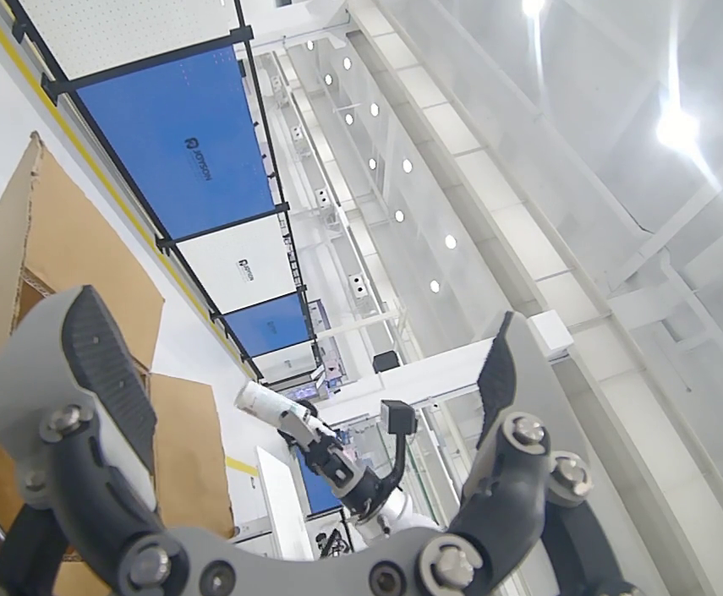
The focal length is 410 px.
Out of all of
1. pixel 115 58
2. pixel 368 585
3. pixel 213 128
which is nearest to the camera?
pixel 368 585

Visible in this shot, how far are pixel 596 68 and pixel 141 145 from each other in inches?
163.64

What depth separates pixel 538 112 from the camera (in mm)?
4794

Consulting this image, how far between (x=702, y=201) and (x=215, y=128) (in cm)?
393.3

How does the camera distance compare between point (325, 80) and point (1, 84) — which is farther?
point (325, 80)

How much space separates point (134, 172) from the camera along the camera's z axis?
252.2 centimetres

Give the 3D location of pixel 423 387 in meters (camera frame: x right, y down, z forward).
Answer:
(0.797, 1.174, 5.452)

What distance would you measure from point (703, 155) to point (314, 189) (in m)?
4.894

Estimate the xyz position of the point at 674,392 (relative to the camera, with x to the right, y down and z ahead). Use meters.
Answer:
(3.138, 0.959, 4.378)

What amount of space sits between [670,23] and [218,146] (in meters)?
3.652

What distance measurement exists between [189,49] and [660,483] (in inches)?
213.21

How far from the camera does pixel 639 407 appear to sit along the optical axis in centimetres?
451.8

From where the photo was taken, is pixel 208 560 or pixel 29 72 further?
pixel 29 72

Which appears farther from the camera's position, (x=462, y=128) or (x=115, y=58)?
(x=462, y=128)

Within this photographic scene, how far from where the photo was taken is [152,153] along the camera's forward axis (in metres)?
2.472

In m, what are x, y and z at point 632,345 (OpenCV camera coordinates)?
(2.957, 0.525, 4.796)

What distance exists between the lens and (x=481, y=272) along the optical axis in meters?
5.918

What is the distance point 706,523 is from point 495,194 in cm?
410.2

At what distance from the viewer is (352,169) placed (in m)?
7.319

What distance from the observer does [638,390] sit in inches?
180.80

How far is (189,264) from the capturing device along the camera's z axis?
3354mm

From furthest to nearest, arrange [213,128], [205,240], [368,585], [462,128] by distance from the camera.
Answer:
1. [462,128]
2. [205,240]
3. [213,128]
4. [368,585]

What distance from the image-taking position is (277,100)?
281.25 inches
